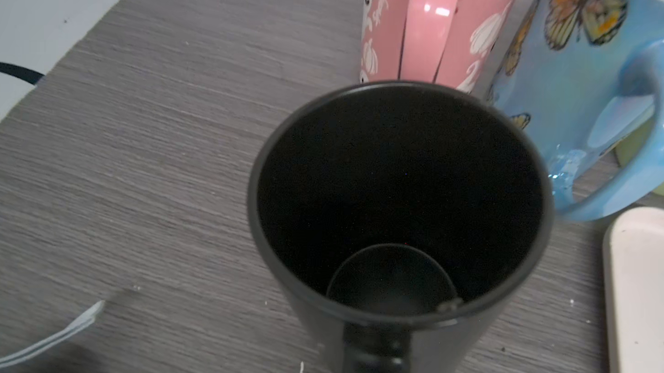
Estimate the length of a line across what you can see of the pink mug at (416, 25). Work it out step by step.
Physical size ≈ 7.7 cm
Opposite edges: (363, 23), (499, 29)
Size in pixels = √((499 − 363)² + (29 − 23)²) = 136 px
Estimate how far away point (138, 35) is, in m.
0.247
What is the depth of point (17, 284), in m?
0.166
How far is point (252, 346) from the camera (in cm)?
16.2
